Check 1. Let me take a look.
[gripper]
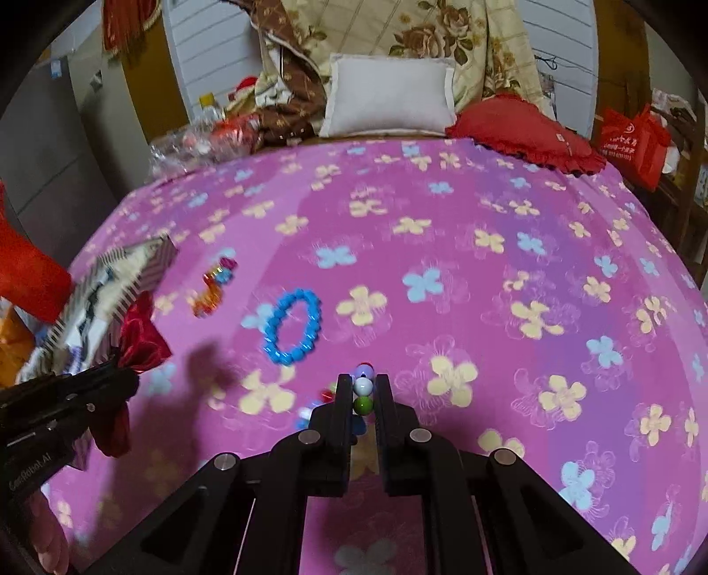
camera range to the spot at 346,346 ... 20.7 cm
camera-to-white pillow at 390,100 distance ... 62.1 cm
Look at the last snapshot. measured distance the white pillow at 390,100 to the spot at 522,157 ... 43.8 cm
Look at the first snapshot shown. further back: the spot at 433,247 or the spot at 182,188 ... The spot at 182,188
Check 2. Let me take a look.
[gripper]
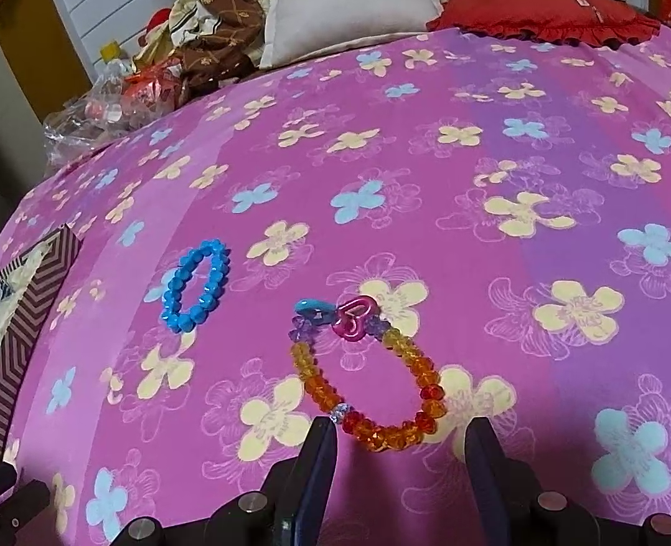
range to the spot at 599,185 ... 20.2 cm
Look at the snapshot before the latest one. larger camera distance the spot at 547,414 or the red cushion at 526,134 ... The red cushion at 526,134
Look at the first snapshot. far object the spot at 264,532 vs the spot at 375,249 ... The spot at 375,249
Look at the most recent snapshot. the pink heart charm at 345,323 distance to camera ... 18.2 cm
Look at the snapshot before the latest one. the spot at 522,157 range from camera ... 42.7 cm
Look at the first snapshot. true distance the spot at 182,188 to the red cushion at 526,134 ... 86.0 cm
